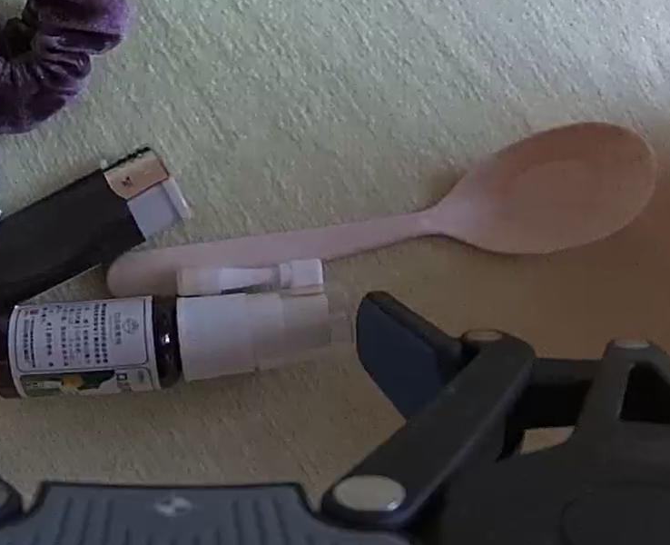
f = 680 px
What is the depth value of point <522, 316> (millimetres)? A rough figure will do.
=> 188
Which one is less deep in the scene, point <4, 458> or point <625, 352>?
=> point <625, 352>
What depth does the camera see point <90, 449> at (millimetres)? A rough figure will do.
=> 163
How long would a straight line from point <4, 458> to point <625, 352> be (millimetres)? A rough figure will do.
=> 147
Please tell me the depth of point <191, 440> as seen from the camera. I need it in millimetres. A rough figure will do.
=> 168
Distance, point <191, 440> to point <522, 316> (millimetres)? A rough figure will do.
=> 96
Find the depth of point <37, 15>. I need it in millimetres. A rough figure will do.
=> 144
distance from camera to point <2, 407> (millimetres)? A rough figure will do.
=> 159
